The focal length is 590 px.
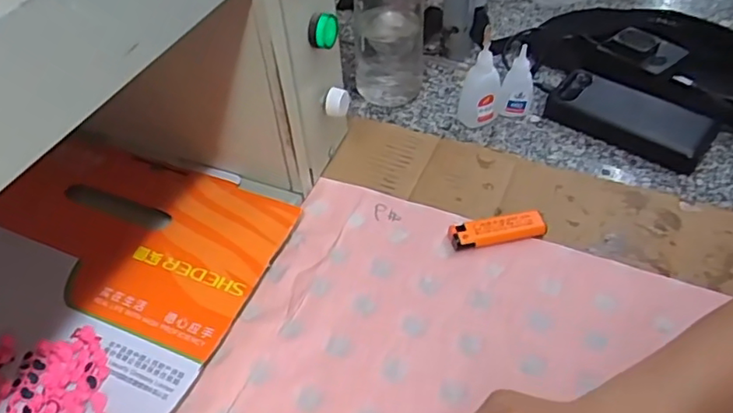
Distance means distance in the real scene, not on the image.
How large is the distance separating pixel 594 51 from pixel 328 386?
18.08 inches

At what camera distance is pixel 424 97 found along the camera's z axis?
2.176 ft

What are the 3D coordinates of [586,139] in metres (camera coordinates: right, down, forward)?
(0.221, -0.067, 0.593)

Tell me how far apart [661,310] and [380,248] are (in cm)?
22.5

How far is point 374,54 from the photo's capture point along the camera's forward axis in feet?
2.314

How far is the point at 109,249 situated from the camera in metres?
0.507

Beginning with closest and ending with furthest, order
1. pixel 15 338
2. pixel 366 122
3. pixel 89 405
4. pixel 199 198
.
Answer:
pixel 89 405 < pixel 15 338 < pixel 199 198 < pixel 366 122

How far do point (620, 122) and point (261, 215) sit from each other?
35.5 centimetres

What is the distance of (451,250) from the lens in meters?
0.497

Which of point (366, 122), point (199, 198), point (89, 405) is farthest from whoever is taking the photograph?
point (366, 122)

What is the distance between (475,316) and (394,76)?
340 millimetres

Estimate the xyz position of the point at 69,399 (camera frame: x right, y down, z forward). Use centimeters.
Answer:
(-20.2, 13.1, 40.2)

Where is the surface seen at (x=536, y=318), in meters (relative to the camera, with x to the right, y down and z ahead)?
(0.129, 0.085, 0.448)

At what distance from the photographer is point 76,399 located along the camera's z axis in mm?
401

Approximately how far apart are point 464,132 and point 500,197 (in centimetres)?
10.5

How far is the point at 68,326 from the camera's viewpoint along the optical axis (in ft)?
1.473

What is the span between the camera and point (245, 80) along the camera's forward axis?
470 millimetres

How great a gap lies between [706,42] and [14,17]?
0.653 metres

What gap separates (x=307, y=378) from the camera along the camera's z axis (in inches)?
16.91

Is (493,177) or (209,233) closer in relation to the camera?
(209,233)

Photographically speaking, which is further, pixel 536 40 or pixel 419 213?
pixel 536 40

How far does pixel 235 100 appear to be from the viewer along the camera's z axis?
19.28 inches
